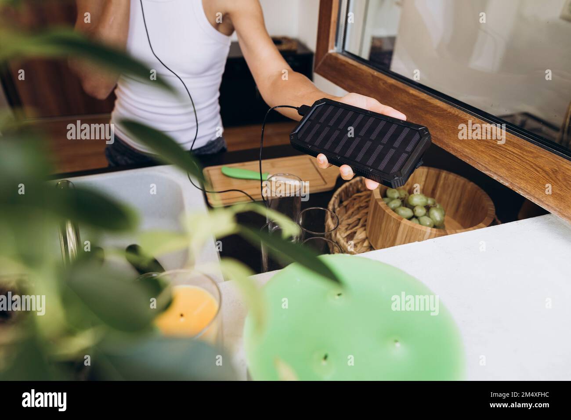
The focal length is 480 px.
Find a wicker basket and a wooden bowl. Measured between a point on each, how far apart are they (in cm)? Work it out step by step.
Wicker basket: pixel (351, 216), depth ~ 78.1 cm
Wooden bowl: pixel (445, 193), depth ~ 77.5 cm
Gap across the image ~ 15.6 cm
Depth gap = 78.1 - 77.5 = 0.6 cm
Straight-line distance = sqrt(gap across the image**2 + depth gap**2) = sqrt(15.6**2 + 0.6**2) = 15.6 cm
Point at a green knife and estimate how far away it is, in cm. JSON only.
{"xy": [243, 173], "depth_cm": 93.2}
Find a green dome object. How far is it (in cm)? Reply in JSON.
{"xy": [353, 326], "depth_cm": 41.5}
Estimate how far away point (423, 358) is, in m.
0.397
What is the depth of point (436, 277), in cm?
52.6
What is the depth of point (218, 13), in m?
0.996
